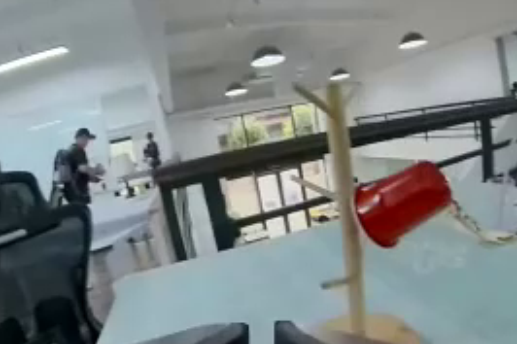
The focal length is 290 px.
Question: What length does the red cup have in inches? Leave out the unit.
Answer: 3.5

